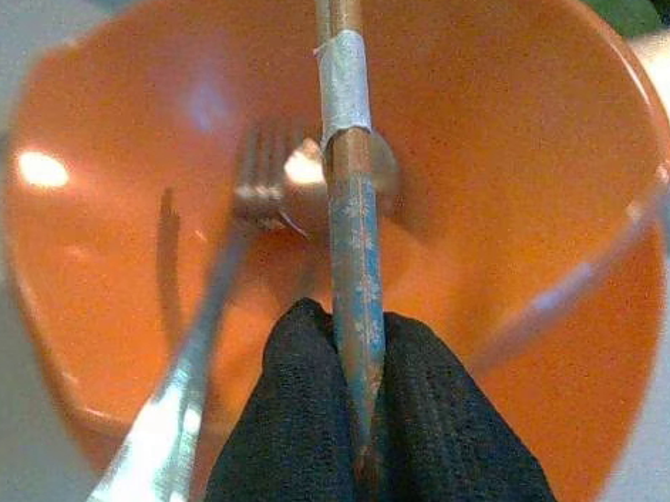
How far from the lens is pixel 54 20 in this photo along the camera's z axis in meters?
0.335

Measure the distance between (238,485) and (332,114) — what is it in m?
0.077

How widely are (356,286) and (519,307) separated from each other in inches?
2.22

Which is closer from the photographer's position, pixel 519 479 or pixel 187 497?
pixel 519 479

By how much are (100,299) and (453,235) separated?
113 millimetres

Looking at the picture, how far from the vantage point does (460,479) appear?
60mm

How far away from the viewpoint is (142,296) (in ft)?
0.584

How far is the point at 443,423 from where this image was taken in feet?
0.218

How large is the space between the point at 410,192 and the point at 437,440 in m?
0.152

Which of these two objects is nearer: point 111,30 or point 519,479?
point 519,479

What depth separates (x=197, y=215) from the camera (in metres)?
0.213

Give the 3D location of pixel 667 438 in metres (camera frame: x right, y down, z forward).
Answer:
(0.099, 0.056, 0.174)

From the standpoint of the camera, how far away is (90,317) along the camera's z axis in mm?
158

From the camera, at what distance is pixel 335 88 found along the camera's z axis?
0.383ft

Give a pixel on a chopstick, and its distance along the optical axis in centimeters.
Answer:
[343, 100], 11.6 centimeters

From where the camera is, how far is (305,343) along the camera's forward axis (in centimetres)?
8.3

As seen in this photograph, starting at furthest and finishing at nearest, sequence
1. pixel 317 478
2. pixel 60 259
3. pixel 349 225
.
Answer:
pixel 60 259 > pixel 349 225 > pixel 317 478

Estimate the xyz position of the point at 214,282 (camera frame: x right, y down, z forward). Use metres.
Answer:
(-0.040, 0.010, 0.185)
